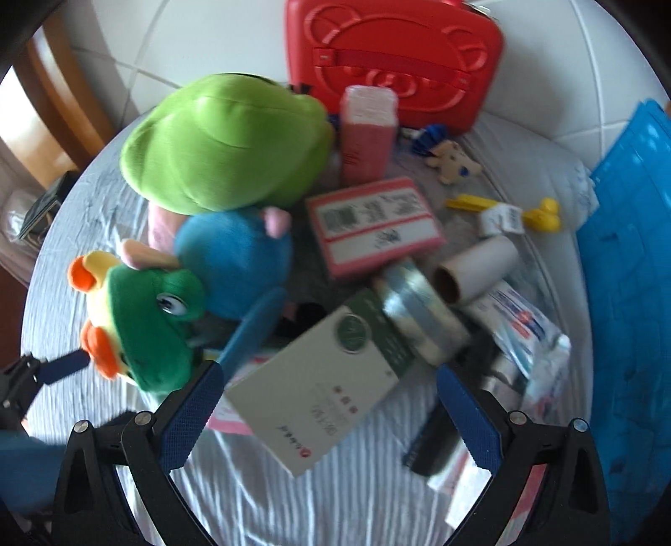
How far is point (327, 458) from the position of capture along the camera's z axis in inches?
7.77

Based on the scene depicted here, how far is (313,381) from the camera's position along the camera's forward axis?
0.160m

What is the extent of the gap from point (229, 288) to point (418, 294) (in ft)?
0.471

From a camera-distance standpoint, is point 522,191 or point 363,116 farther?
point 522,191

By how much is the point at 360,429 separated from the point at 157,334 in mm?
187

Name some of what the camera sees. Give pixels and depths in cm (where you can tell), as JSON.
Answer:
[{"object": "blue plastic panel", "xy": [624, 269]}, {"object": "blue plush", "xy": [234, 261], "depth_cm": 17.8}, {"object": "hooded duck", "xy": [138, 328], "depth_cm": 14.4}, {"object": "white-and-dark-green rectangular carton", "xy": [318, 386], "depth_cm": 16.0}, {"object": "upright pink tissue pack", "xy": [370, 131], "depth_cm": 19.9}, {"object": "barcode label", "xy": [340, 218], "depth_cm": 22.4}]

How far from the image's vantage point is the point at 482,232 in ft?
0.857

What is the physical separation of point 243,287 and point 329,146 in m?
0.148

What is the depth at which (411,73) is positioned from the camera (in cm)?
23.9

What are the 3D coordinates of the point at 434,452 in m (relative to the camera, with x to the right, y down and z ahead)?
(0.091, 0.145, 0.177)

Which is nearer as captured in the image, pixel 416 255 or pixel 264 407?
pixel 264 407

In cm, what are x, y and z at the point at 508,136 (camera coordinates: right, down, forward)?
(35.7, -29.8, 36.1)

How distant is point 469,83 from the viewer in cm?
22.7

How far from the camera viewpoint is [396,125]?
192 millimetres

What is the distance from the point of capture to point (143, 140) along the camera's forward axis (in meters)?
0.120

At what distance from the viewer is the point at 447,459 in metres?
0.173

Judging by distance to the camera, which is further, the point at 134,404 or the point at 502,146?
the point at 502,146

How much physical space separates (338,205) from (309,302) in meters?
0.093
